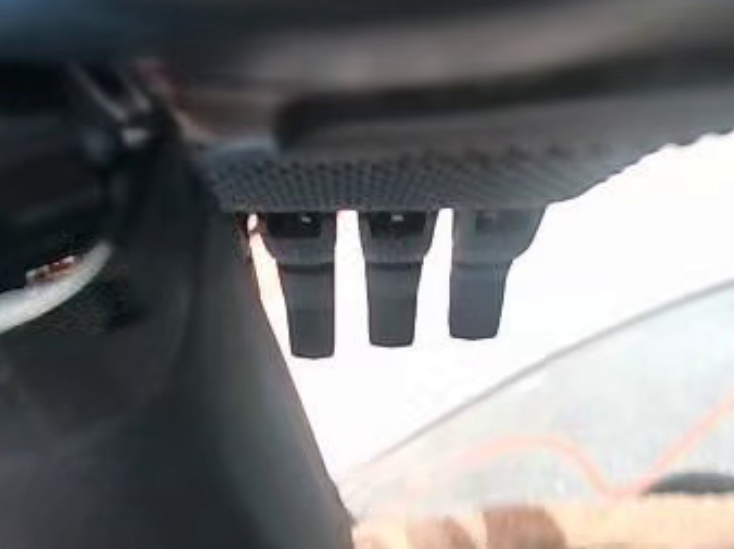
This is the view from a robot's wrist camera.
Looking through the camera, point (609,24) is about 5.3cm away.
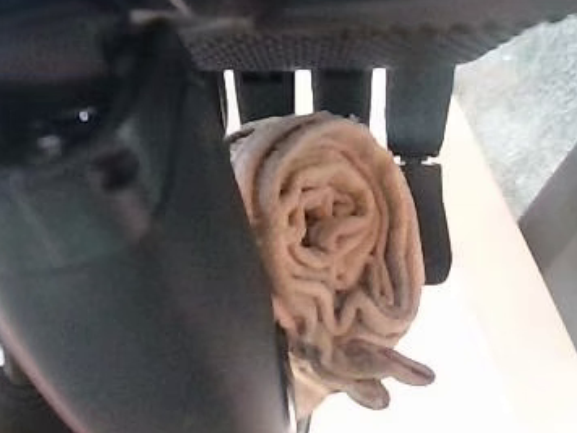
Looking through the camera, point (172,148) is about 6.4cm away.
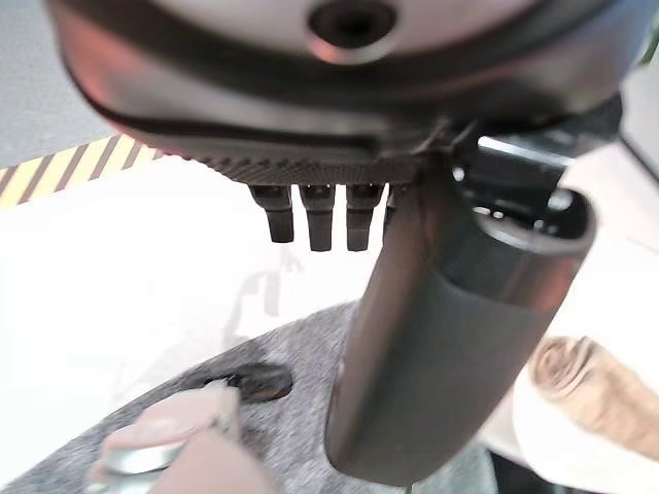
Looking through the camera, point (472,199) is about 6.0cm away.
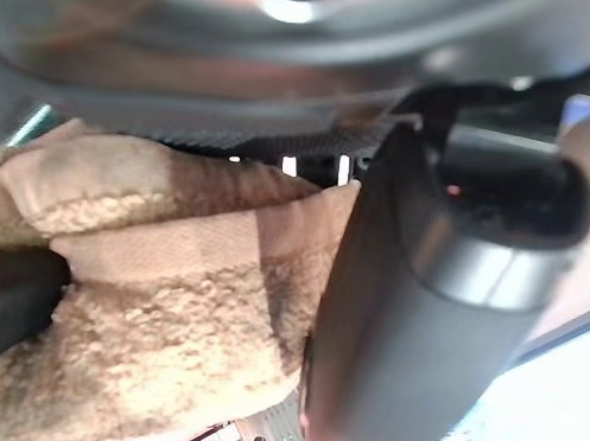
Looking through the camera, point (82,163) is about 8.8cm away.
